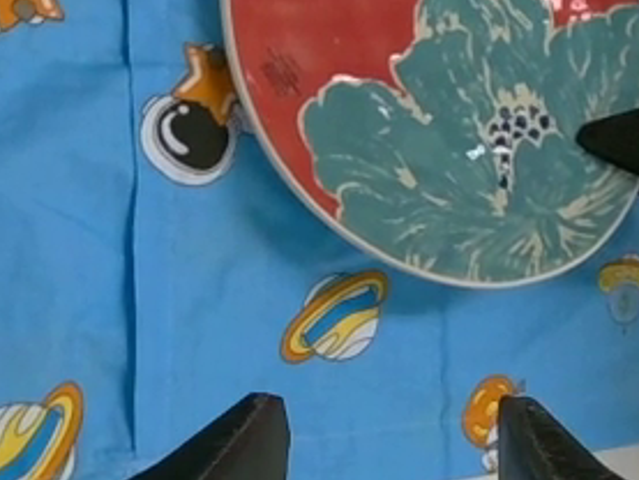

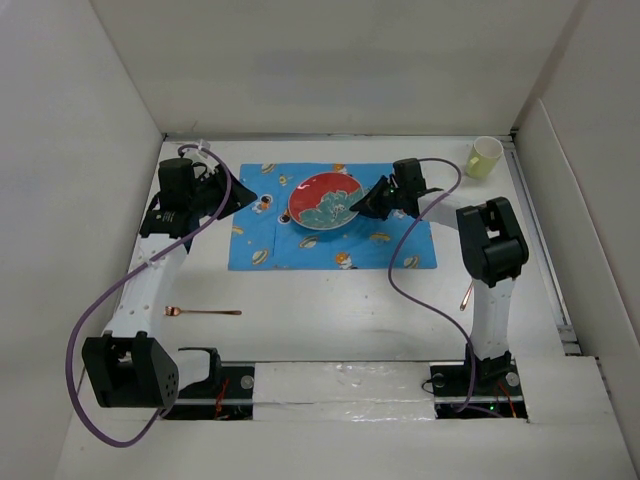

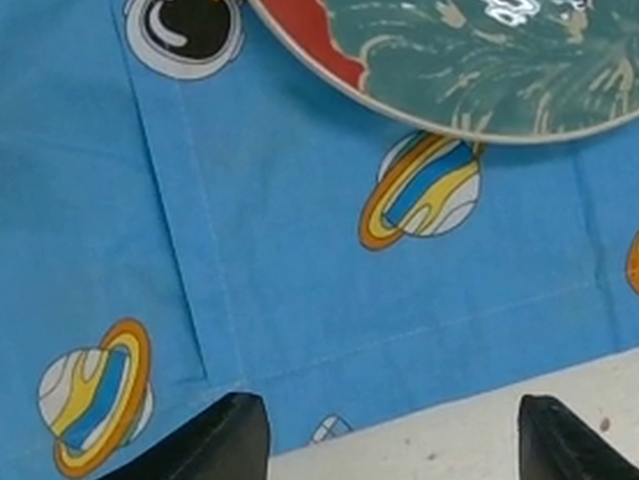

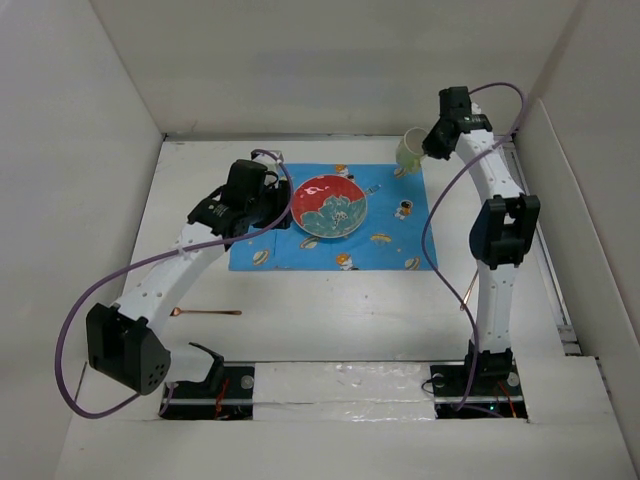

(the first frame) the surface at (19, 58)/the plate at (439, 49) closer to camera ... the surface at (19, 58)
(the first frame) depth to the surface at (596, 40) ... 43.5 cm
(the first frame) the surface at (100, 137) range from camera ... 34.7 cm
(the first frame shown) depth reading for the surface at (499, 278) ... 38.5 cm
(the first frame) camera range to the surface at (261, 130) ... 36.0 cm
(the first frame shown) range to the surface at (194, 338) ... 36.0 cm
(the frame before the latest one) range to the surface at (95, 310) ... 32.0 cm
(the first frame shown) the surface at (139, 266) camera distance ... 34.9 cm
